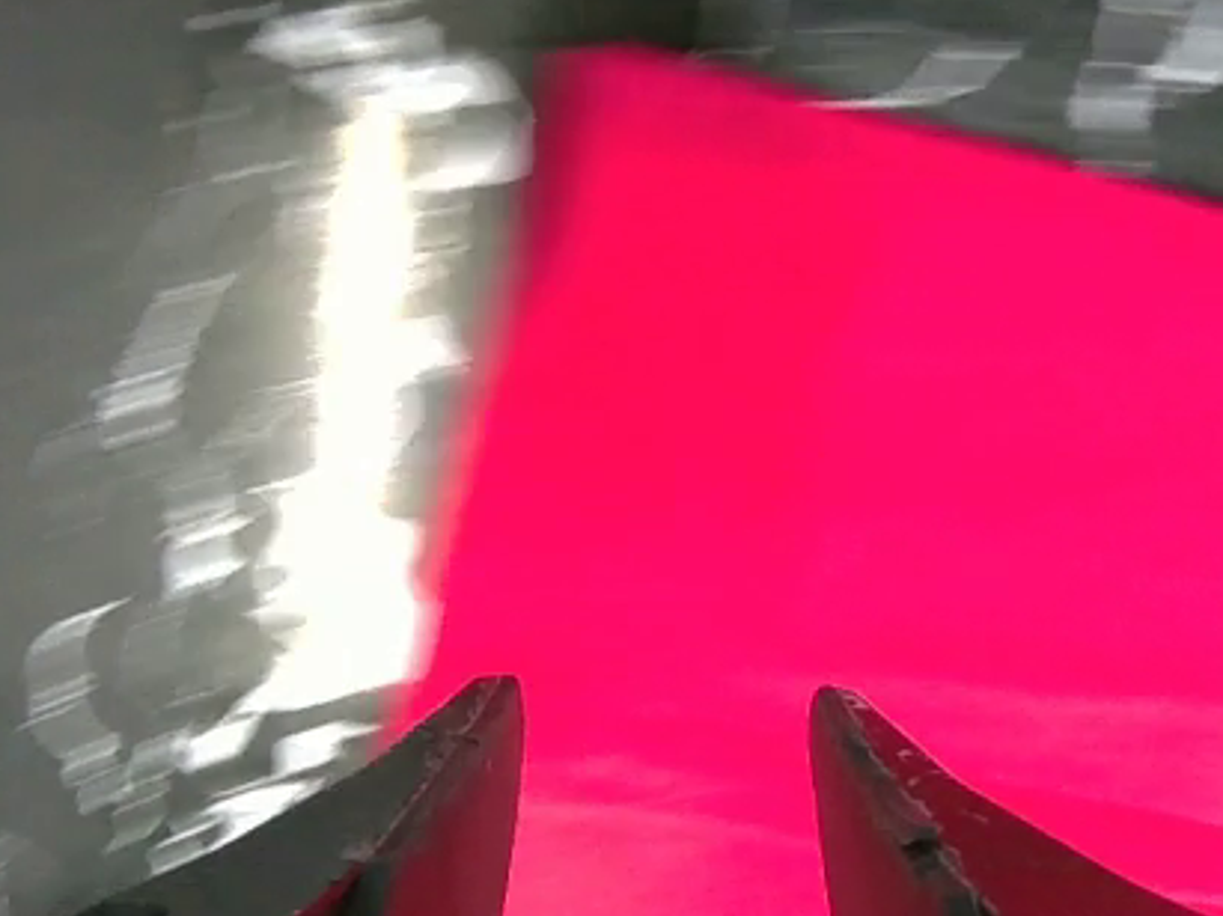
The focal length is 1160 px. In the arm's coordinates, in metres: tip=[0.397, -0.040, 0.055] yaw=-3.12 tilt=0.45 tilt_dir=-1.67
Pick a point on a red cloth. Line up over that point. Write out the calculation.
Red cloth: at (1206, 521)
Going straight down, the gripper lands at: (653, 574)
Offset right in the picture ≈ 0.089 m
Offset up in the picture ≈ 0.010 m
Picture right, in the arm's axes = (cos(yaw), sin(yaw)) = (cos(-3.12), sin(-3.12)) = (-1.000, -0.022)
Picture up, in the arm's axes = (-sin(yaw), cos(yaw)) = (0.022, -1.000)
Move = offset right · picture right + offset up · picture up = 0.089 · (-1.000, -0.022) + 0.010 · (0.022, -1.000) = (-0.089, -0.012) m
Target = tip + move = (0.397, -0.040) + (-0.089, -0.012) = (0.308, -0.052) m
Length of the move = √((-0.089)² + (-0.012)²) = 0.090 m
Lined up already (within 0.02 m)? 0.090 ≥ 0.02, so no
